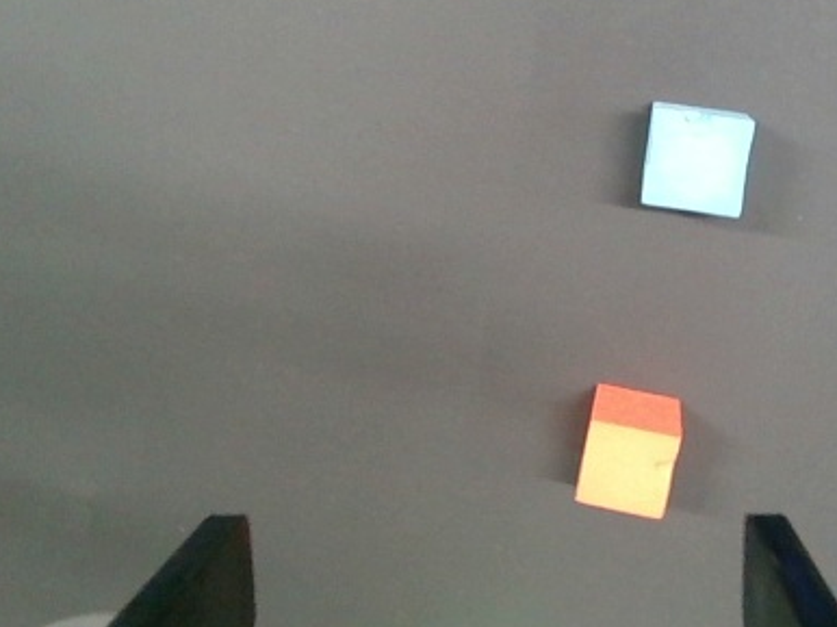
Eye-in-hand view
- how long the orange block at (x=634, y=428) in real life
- 8.5cm.
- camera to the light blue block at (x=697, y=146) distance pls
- 50.4cm.
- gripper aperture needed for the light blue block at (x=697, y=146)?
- 6.0cm.
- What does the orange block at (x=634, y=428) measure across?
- 5.9cm.
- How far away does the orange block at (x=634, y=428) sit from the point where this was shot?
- 55.8cm.
